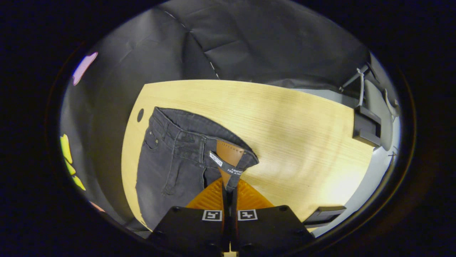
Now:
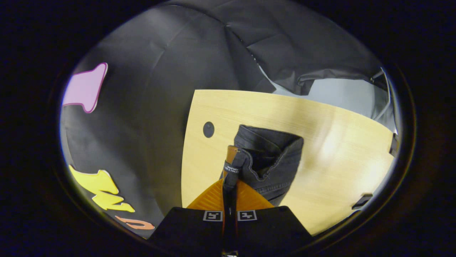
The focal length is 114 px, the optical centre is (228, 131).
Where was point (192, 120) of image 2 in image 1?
[134, 109]
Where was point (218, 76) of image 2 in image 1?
[166, 75]
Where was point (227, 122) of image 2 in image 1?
[150, 107]
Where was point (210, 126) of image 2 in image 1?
[141, 112]
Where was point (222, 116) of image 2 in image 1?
[149, 103]
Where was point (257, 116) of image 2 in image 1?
[166, 99]
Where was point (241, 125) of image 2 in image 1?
[155, 108]
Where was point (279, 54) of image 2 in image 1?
[235, 61]
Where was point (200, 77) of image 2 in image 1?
[151, 74]
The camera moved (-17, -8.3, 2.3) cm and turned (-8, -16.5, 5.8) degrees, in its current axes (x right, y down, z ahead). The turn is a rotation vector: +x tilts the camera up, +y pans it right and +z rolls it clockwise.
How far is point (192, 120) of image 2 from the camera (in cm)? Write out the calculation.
Match in image 1: (134, 109)
Lens distortion: too large to triangulate
Depth ≈ 44.8 cm
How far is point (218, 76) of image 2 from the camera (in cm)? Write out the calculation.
Match in image 1: (166, 75)
Lens distortion: too large to triangulate
Depth ≈ 44.5 cm
